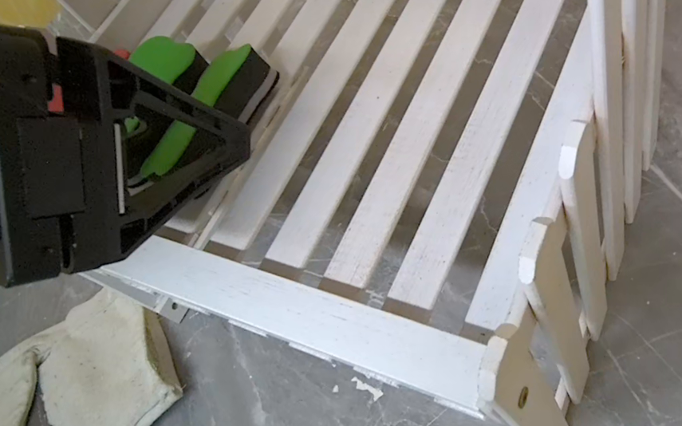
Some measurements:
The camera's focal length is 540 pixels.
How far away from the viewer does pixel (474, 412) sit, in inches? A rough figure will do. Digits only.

7

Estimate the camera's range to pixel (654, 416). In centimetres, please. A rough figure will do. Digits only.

25

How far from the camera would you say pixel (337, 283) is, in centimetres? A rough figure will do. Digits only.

22

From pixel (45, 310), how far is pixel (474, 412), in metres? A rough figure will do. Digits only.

0.42

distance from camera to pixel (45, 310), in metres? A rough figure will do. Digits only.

0.50

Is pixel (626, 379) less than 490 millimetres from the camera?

Yes

